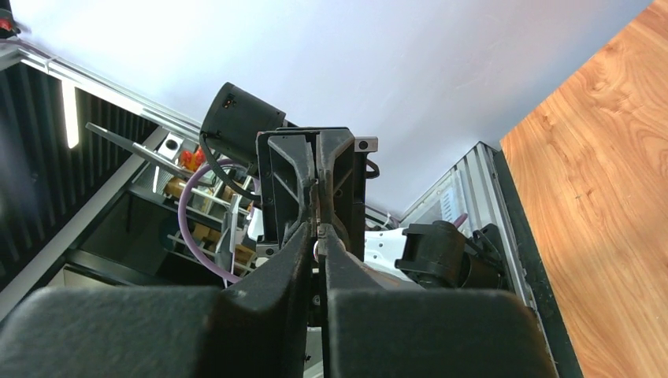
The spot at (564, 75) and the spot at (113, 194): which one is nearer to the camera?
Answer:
the spot at (564, 75)
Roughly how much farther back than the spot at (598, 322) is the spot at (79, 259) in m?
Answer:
3.382 meters
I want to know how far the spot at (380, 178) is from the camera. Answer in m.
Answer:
0.795 meters
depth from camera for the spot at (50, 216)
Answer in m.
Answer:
3.458 meters
